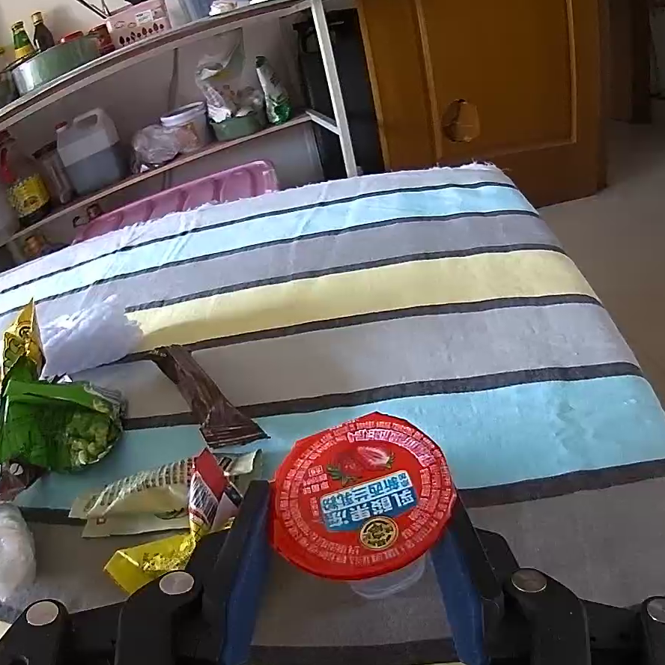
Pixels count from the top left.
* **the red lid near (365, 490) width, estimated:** 4.5cm
